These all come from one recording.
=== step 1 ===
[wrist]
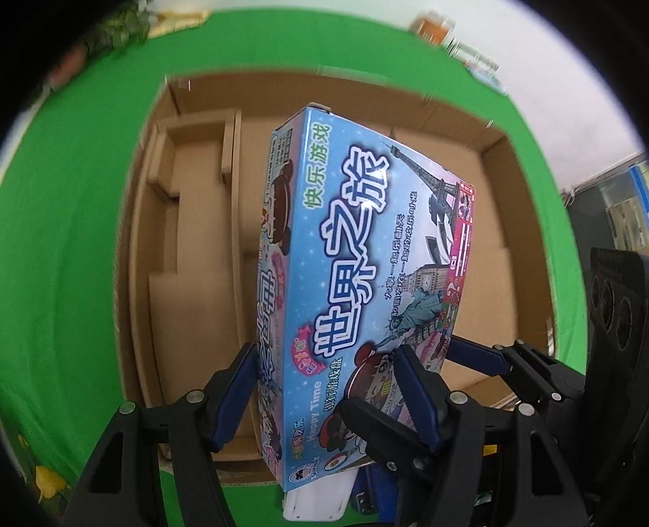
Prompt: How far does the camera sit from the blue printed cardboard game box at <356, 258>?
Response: about 9.6 cm

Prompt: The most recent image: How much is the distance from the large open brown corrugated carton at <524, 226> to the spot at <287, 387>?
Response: about 33.4 cm

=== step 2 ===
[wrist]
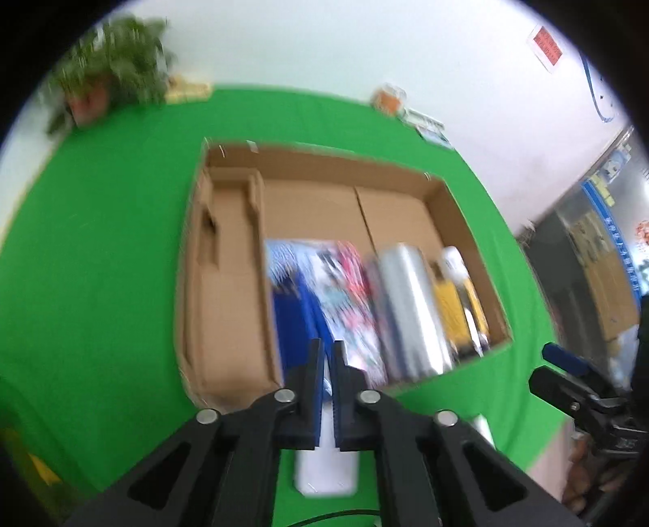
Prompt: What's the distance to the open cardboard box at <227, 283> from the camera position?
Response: about 21.9 cm

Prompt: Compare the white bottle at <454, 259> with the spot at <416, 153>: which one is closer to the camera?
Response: the white bottle at <454, 259>

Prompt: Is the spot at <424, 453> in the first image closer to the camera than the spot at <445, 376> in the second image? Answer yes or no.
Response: yes

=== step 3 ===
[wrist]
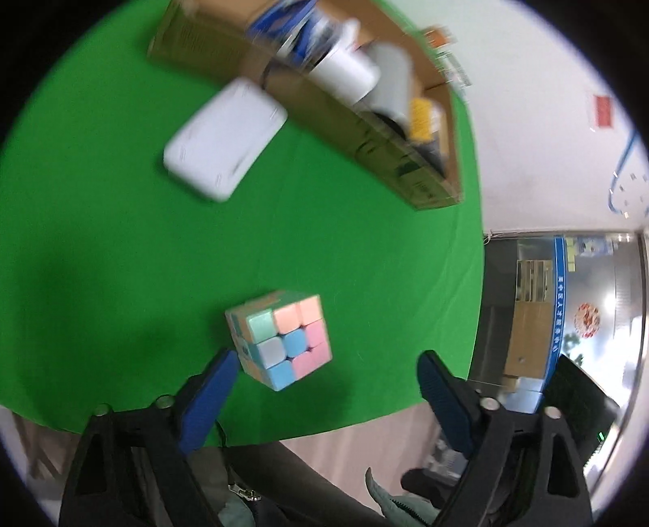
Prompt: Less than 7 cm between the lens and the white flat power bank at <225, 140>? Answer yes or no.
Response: no

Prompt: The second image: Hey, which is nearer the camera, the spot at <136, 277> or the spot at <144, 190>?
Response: the spot at <136, 277>

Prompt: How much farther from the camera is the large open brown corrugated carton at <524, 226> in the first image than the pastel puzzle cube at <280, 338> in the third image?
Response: 7.8 cm

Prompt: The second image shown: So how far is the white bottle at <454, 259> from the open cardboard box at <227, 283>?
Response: about 32.7 cm

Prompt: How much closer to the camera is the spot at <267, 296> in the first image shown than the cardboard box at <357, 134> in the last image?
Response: 12.0 cm

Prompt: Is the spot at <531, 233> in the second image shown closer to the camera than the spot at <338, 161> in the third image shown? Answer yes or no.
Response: no

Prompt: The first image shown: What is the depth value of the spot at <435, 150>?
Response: about 27.3 cm

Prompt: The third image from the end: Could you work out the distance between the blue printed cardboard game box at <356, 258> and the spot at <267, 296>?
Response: about 3.8 cm

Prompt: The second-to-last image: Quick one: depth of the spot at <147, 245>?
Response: about 25.2 cm

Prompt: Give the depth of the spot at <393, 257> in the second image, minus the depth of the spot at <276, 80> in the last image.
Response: 12.3 cm

